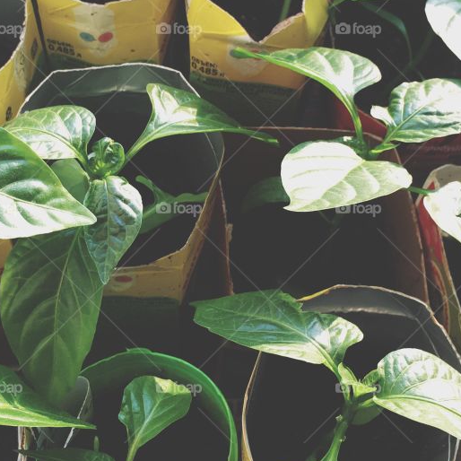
Calculate the distance from the young plant seen at x=91, y=253 to the spot at x=126, y=115.
A: 12.1 centimeters
B: 19.2 centimeters
A
What's the range from the camera to the cardboard pot seen at x=366, y=449?
A: 29.7 centimeters
B: 51.6 centimeters
C: 89.5 centimeters
B
What distance is the young plant seen at x=91, y=253 from the camera at?
A: 76.0 centimeters
B: 132.9 centimeters
C: 43.4 centimeters
D: 24.8 centimeters
C
How far from the camera would you say the spot at x=286, y=371 is?
A: 189.8 centimeters
B: 99.9 centimeters
C: 52.6 centimeters
C
What distance is the spot at x=268, y=411 from the camera at?
A: 7.5 centimeters
B: 27.2 centimeters
C: 14.2 centimeters
D: 52.1 centimeters
D
